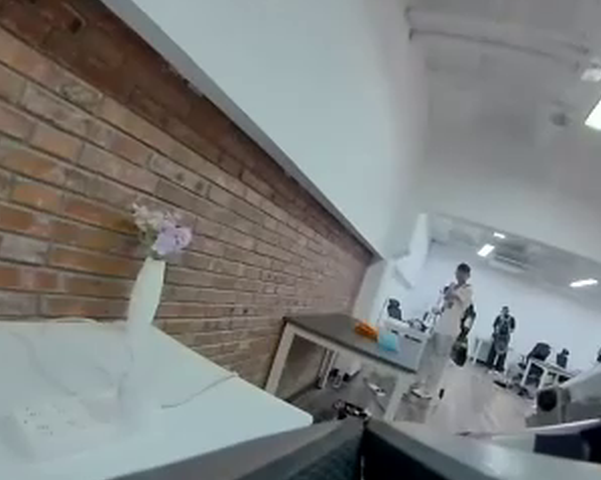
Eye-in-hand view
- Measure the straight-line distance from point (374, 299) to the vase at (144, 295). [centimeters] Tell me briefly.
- Measured in 3D, the distance from point (374, 299) to the vase at (144, 295) is 286.1 centimeters.
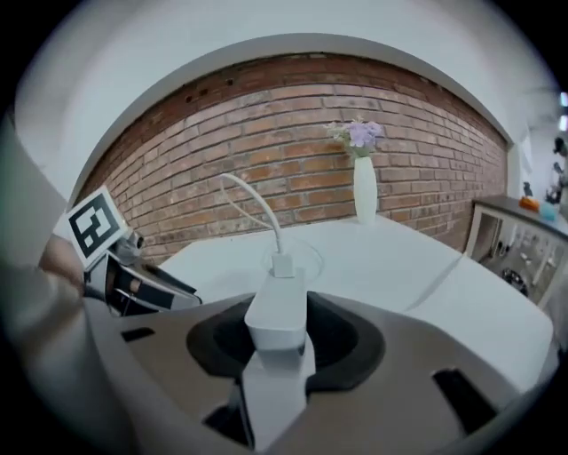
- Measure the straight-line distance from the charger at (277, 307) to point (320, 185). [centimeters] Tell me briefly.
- Measured in 3D, the distance from the charger at (277, 307) to point (320, 185) is 46.9 centimeters.
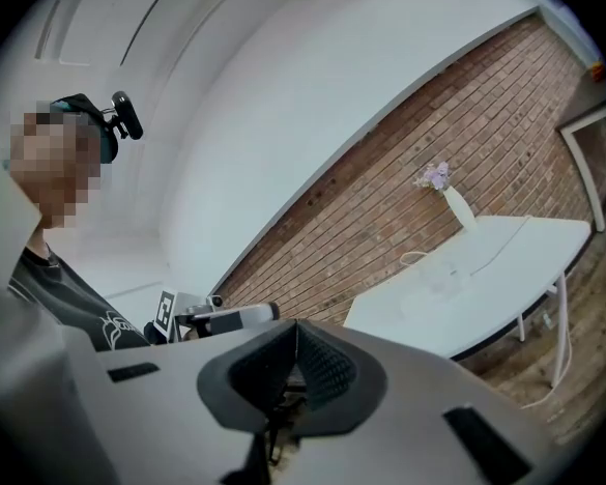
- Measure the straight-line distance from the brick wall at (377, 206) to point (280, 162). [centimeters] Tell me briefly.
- Measured in 3D, the distance from the brick wall at (377, 206) to point (280, 162) is 61.0 centimeters.
